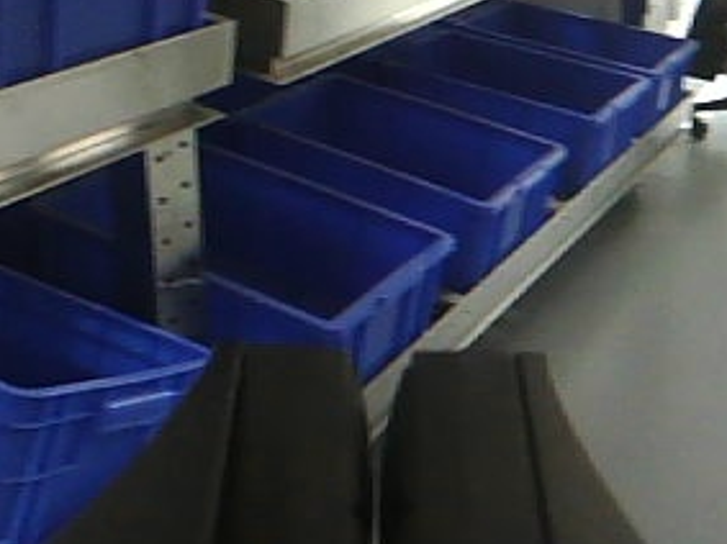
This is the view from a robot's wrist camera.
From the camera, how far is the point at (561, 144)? The point at (561, 144) sits about 234.7 cm away.
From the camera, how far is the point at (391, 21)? The point at (391, 21) sits about 163.5 cm away.
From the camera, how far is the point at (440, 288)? The point at (440, 288) sits about 193.7 cm away.
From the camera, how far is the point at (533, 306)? The point at (533, 306) sits about 238.3 cm away.
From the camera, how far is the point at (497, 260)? The point at (497, 260) sits about 201.1 cm away.
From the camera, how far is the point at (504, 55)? The point at (504, 55) sits about 265.6 cm away.
